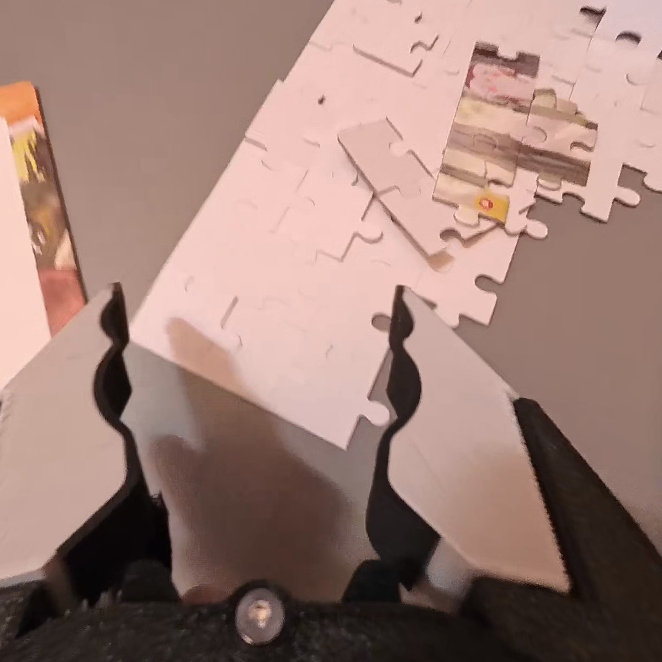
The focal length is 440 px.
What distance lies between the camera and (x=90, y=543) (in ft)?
0.194

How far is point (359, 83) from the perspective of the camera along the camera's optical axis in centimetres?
21.8

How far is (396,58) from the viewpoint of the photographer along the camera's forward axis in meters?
0.225

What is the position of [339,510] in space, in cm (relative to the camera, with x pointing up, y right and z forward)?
(-6.2, 0.2, 15.7)

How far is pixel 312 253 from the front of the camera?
0.610 ft

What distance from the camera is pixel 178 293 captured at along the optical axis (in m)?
0.172

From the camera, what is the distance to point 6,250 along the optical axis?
166 mm

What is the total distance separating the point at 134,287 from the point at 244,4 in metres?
0.165

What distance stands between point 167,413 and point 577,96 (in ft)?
0.779

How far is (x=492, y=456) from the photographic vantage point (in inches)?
3.21

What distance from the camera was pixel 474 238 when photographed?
0.653ft

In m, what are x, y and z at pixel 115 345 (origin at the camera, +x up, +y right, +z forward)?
(-0.003, -0.050, 0.096)

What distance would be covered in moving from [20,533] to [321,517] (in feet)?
0.363

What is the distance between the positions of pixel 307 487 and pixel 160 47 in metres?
0.217

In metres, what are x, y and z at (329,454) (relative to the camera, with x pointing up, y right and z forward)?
(-0.044, -0.002, 0.162)

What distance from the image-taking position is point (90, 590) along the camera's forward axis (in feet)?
0.203
